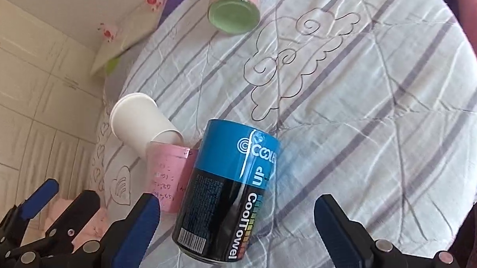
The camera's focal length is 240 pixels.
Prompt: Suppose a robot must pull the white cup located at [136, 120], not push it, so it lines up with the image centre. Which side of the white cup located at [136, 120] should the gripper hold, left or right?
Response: right

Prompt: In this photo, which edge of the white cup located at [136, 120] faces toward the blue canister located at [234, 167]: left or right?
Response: right

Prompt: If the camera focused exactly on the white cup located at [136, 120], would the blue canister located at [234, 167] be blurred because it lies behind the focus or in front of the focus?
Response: in front of the focus

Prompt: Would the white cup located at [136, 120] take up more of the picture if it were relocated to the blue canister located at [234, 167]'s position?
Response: yes

